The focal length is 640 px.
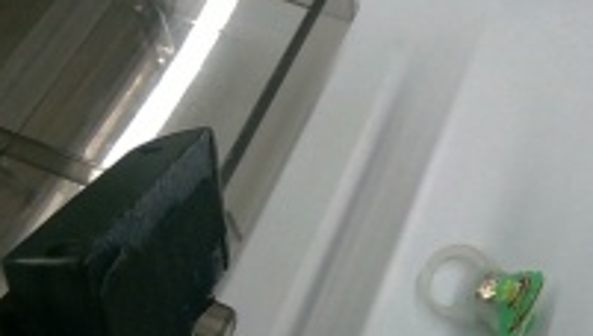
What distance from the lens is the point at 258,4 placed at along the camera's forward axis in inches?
9.39

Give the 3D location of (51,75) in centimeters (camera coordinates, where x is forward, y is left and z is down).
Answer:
(19.9, 6.8, -2.6)

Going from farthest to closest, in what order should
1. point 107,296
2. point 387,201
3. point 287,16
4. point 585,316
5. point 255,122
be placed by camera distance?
point 287,16
point 387,201
point 585,316
point 255,122
point 107,296

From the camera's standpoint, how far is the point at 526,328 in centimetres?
16.4

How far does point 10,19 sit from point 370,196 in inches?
4.16

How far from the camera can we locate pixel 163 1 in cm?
23.5

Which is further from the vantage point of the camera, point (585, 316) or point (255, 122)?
point (585, 316)

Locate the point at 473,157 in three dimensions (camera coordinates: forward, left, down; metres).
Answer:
(0.195, -0.055, -0.003)

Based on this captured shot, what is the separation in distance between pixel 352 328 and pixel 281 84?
72mm

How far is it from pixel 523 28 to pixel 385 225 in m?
0.089

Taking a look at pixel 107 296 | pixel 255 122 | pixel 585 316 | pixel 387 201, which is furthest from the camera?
pixel 387 201

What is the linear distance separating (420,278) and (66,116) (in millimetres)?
117

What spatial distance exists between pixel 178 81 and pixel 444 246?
0.106 metres

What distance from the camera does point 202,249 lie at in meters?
0.096

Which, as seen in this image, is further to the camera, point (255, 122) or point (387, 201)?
point (387, 201)

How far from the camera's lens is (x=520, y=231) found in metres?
0.180

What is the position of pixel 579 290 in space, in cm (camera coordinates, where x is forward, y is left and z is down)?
(16.9, -8.0, 3.5)

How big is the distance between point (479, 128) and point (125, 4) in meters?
0.119

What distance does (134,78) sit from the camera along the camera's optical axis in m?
0.230

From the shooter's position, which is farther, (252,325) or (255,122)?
(252,325)

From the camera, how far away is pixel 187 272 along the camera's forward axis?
9.2 centimetres

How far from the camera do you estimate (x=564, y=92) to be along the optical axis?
0.657 ft

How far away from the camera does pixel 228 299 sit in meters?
0.186
